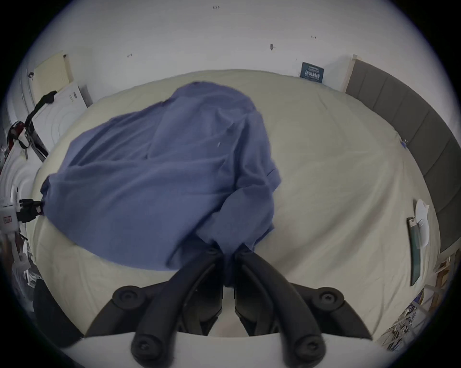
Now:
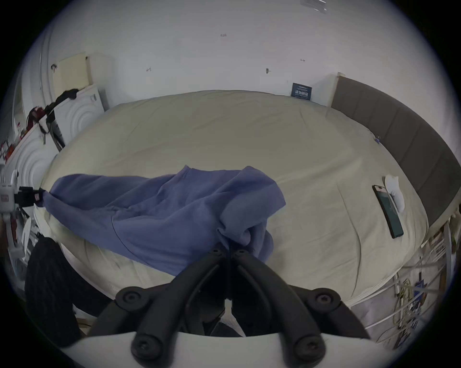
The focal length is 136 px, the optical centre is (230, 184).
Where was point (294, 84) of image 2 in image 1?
[303, 64]
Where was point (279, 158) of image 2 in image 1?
[312, 199]
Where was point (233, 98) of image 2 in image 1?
[231, 80]
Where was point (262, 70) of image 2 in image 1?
[264, 46]
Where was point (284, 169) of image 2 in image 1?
[319, 224]
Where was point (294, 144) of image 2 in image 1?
[328, 160]
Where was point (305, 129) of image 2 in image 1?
[335, 130]
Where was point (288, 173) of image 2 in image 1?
[326, 232]
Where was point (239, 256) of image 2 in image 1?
on the gripper
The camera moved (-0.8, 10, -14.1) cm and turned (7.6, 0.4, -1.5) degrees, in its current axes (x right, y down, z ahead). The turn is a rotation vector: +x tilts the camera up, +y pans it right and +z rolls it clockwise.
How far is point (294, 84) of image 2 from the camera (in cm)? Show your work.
Same point in image 1: (303, 64)
Lens distortion: too large to triangulate
Estimated depth ≈ 82.8 cm
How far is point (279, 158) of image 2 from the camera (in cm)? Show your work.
Same point in image 1: (312, 199)
Lens distortion: too large to triangulate
Estimated depth ≈ 29.2 cm
